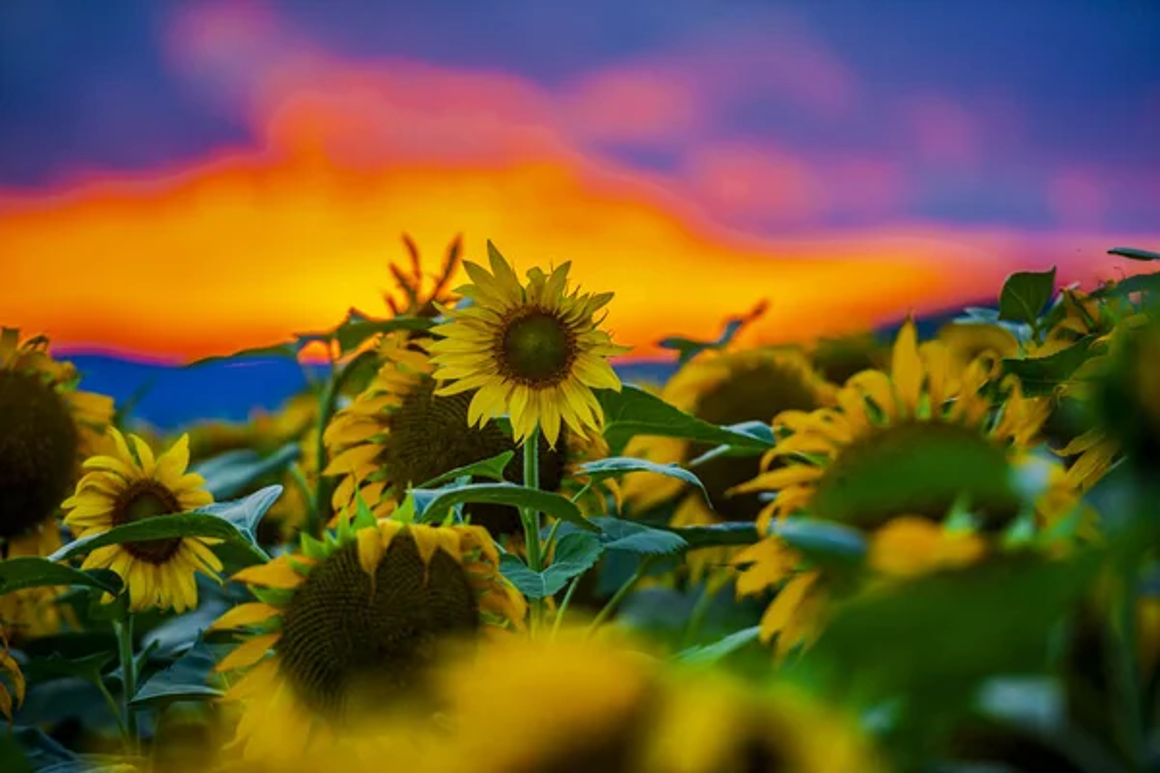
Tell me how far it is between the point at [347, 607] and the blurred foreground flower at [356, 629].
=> 0.02 metres
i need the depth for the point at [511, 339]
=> 1.72 metres
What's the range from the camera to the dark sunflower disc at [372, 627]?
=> 1.31 metres
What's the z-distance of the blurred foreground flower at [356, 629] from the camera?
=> 1.31 metres
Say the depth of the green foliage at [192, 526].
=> 1.54 metres
